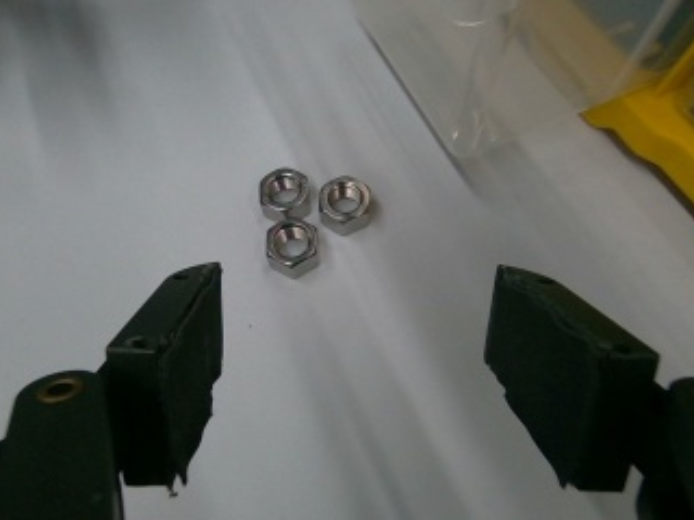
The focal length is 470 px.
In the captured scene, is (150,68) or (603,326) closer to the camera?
(603,326)

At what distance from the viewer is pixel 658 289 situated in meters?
0.193

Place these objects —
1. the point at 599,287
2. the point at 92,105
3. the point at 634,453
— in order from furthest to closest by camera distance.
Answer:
the point at 92,105
the point at 599,287
the point at 634,453

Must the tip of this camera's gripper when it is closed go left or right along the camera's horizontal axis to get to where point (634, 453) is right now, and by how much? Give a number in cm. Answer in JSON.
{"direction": "right", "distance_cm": 4.4}

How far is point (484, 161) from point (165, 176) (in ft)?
0.491

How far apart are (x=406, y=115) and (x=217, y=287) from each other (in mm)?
168

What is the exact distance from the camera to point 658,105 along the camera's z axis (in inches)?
7.98

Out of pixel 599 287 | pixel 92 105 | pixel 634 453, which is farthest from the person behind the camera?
pixel 92 105

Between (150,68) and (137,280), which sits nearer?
(137,280)

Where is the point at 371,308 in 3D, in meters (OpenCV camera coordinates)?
(0.010, 0.020, 0.193)

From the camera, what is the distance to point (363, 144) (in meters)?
0.226

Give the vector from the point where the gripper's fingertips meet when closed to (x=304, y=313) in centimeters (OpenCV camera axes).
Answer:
(-1.7, 1.5, 8.0)

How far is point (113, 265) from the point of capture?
0.203 metres

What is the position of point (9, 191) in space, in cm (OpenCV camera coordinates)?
(-16.8, -3.4, 22.1)

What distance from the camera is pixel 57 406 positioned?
5.9 centimetres

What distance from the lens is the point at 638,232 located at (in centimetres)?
20.4

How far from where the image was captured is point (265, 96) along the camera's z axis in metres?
0.240

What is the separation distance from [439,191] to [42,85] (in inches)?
8.81

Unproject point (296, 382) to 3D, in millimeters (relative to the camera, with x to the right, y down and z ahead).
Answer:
(-20, 47, 181)

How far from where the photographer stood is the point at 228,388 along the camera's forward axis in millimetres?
180

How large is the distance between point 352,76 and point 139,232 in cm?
13.2

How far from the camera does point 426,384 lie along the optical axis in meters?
0.180

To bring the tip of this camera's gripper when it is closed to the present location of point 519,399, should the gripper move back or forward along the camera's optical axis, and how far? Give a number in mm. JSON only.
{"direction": "back", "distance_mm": 19}

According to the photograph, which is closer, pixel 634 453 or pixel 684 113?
pixel 634 453

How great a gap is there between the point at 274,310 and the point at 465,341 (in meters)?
0.076

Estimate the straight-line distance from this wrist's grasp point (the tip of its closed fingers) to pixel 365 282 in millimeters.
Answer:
85

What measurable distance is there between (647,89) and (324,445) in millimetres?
195
